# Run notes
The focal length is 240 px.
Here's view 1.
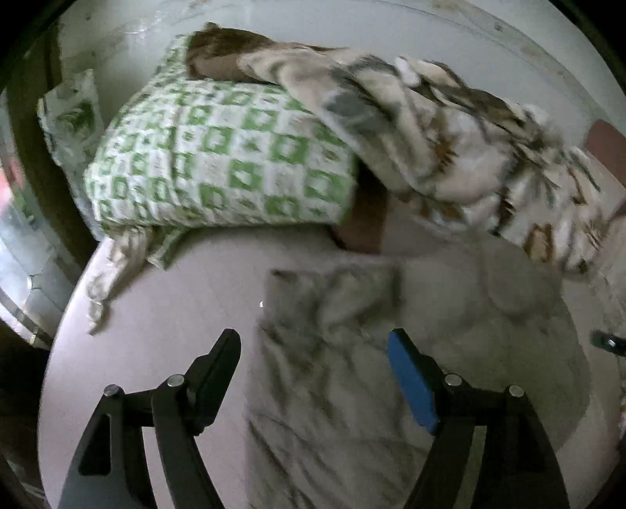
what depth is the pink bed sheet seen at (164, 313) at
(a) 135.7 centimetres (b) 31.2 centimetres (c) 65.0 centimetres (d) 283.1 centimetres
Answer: b
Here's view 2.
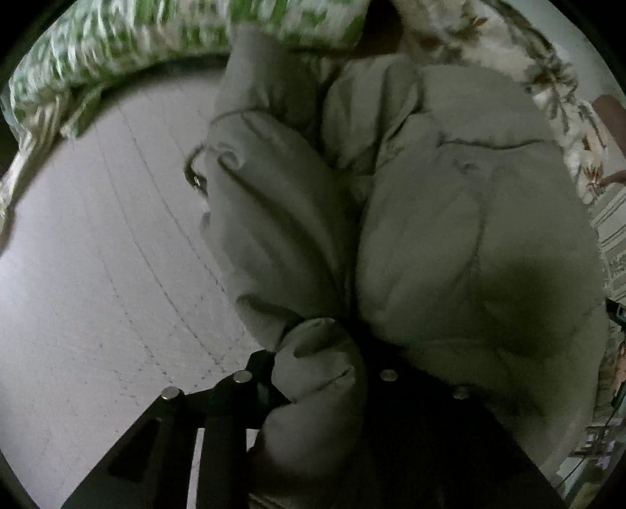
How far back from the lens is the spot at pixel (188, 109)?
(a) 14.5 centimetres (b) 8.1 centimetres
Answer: a
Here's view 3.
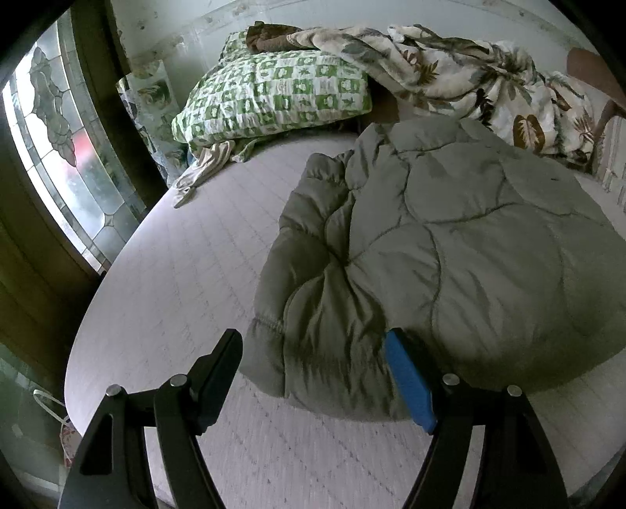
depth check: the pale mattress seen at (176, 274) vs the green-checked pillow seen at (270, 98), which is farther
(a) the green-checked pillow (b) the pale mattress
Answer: a
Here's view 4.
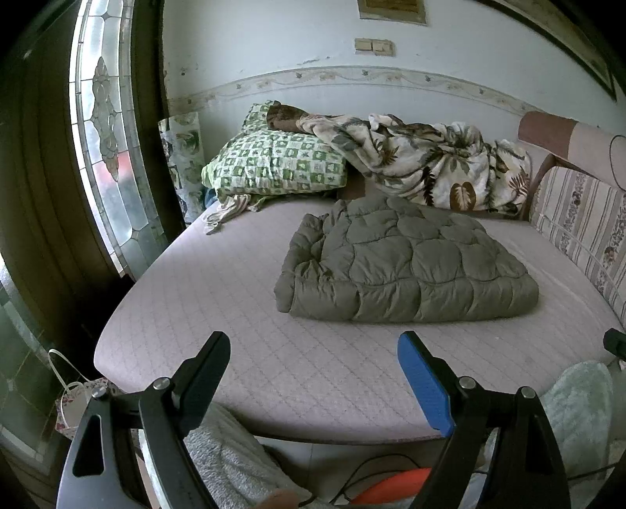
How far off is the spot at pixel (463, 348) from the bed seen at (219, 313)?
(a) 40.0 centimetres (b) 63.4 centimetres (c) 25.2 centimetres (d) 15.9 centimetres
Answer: a
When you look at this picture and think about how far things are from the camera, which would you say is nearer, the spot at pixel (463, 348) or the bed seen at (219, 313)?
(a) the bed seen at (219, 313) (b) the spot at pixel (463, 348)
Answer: b
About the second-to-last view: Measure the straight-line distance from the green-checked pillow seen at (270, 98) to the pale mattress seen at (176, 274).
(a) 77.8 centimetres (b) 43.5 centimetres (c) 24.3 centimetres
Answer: b
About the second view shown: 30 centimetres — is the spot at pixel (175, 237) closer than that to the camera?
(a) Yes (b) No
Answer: a
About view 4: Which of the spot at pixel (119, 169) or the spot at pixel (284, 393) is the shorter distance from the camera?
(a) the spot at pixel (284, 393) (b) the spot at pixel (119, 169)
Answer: a
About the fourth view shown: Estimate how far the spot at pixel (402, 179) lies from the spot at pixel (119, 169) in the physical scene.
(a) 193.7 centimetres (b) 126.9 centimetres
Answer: b
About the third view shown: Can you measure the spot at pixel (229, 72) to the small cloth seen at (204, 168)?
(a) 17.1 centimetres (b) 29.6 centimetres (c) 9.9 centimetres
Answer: b
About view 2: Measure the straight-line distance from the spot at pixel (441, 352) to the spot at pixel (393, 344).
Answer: 2.1 centimetres
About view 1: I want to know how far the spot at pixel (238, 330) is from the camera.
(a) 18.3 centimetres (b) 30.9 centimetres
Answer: b
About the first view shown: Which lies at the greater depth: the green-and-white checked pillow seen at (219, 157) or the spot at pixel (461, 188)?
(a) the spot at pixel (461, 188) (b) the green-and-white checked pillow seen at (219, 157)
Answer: a
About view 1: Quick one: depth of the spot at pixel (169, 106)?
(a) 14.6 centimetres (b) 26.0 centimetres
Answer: b
